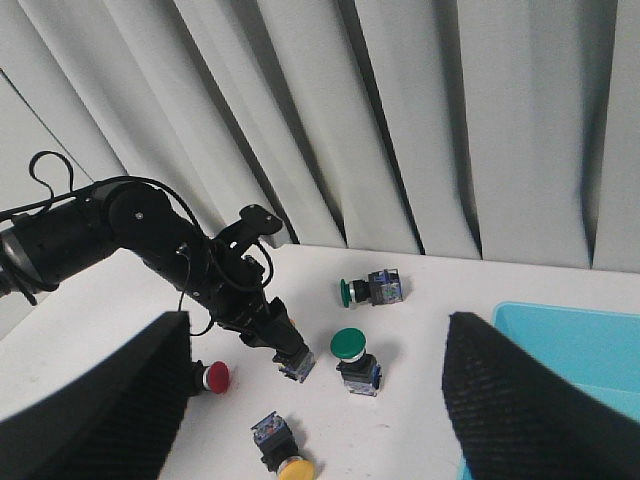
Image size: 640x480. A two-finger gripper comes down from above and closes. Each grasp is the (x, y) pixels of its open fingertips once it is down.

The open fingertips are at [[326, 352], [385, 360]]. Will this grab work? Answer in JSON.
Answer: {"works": false, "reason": "blocked"}

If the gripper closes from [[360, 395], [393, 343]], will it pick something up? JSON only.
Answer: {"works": false, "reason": "slips"}

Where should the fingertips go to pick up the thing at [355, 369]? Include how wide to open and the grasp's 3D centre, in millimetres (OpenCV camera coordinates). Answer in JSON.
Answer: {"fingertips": [[338, 391], [370, 328]], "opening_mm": 83, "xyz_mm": [42, 142, 538]}

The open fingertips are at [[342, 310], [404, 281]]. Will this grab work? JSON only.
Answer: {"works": true}

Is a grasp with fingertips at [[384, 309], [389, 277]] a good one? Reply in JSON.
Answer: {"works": true}

